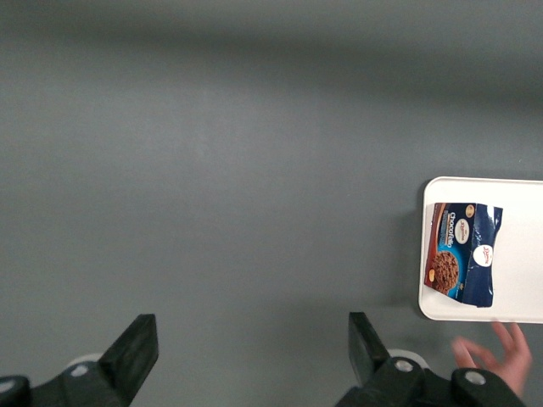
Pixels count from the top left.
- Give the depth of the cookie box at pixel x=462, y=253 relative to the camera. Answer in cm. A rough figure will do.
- It's 49 cm away.
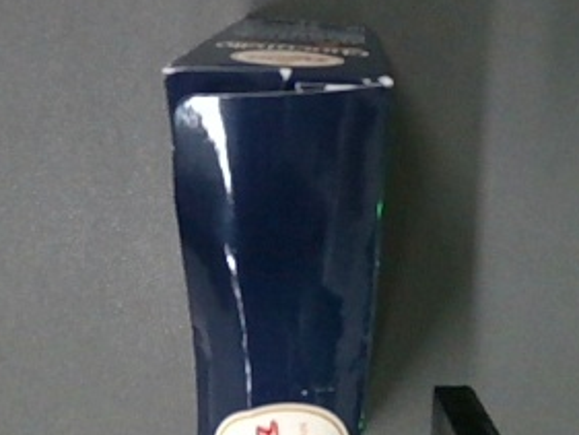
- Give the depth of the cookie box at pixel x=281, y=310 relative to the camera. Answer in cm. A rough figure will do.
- It's 13 cm away.
